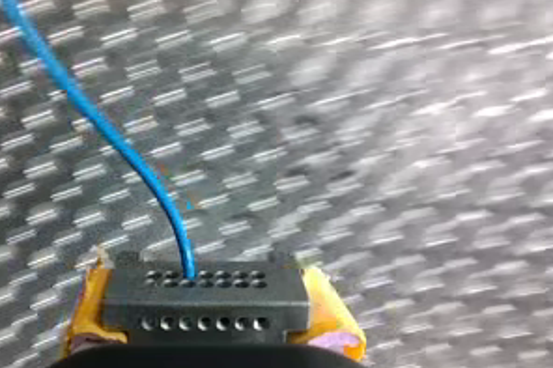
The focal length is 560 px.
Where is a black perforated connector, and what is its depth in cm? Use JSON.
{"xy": [241, 305], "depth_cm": 11.1}
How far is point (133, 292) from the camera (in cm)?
11.4
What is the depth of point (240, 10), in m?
0.199
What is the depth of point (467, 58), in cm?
19.8
